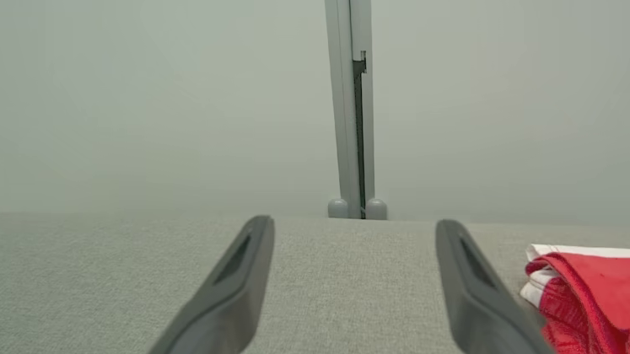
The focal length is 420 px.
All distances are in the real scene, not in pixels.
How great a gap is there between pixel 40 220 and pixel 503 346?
1.986 feet

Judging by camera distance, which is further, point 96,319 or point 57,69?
point 57,69

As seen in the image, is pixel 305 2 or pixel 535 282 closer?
pixel 535 282

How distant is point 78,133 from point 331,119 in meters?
0.492

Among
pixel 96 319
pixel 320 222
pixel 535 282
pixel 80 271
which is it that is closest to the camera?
pixel 535 282

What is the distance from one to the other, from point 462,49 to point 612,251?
0.392m

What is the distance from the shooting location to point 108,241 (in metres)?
0.457

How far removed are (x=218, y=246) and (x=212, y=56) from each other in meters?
0.393

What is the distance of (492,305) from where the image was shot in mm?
74

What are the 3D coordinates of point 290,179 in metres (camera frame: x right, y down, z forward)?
(-0.044, 0.004, 0.759)

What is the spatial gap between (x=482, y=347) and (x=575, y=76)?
63.4 centimetres

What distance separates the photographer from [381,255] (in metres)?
0.377

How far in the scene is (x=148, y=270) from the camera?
0.386 meters

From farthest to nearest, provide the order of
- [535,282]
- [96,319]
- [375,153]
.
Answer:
1. [375,153]
2. [96,319]
3. [535,282]

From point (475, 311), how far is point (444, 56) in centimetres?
59.7

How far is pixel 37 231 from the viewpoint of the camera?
50.5 centimetres

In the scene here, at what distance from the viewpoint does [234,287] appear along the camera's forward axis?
0.081 meters

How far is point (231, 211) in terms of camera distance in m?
0.819

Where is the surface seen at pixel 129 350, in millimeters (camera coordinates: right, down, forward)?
(-130, 122, 294)

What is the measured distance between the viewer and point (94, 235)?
475 millimetres

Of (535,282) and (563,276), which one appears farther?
(535,282)

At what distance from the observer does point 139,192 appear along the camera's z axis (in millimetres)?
854

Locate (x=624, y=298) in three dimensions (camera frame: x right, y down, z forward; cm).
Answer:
(17.2, 6.7, 20.7)
